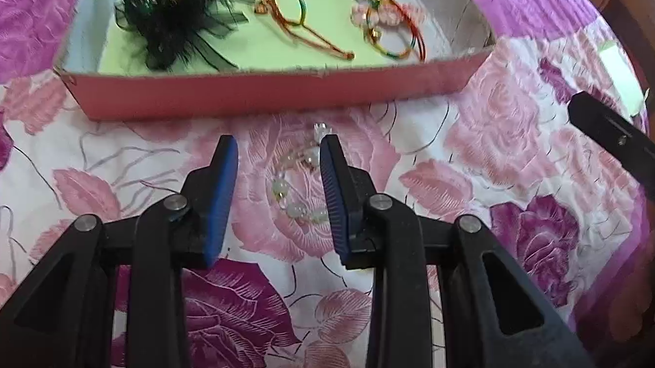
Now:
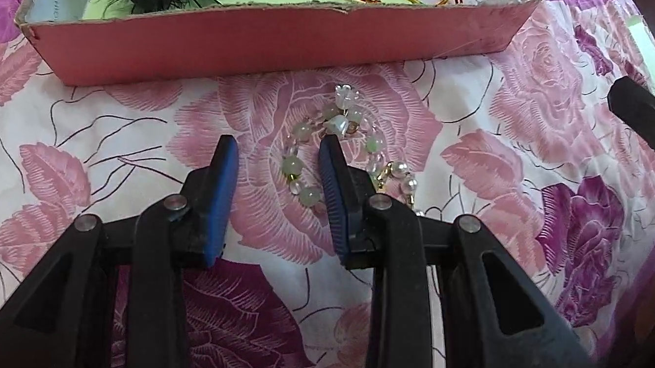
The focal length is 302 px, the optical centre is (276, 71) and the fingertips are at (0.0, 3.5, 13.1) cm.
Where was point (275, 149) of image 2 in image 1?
[268, 172]
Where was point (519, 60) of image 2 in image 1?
[476, 97]
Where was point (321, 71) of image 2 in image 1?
[302, 113]
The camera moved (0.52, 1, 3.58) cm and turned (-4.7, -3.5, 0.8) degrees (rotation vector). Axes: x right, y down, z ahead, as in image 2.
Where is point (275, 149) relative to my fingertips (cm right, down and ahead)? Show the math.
In image 1: (268, 172)
Lens distortion: too large to triangulate
Depth ~ 11.7 cm
Right of the camera = (x - centre x) * depth / focal length = (275 - 276) * 11.7 / 302 = 0.0 cm
Down from the camera = (y - centre y) * depth / focal length = (149 - 71) * 11.7 / 302 = 3.0 cm
From the fingertips = (right, down, depth) - fingertips = (0.0, 3.0, 11.7) - (0.0, 3.5, 13.1) = (0.0, -0.5, -1.4) cm
Would closing now pinch that exact spot? yes
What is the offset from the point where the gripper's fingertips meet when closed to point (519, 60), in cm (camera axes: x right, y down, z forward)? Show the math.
In image 1: (476, 97)
Lens distortion: too large to triangulate
Depth ~ 15.8 cm
Right of the camera ~ 16.8 cm
Down from the camera ~ -0.8 cm
From the fingertips = (right, down, depth) - fingertips = (16.8, -0.8, 15.8) - (0.0, 3.5, 13.1) = (16.8, -4.3, 2.7) cm
Would closing now pinch that exact spot? no
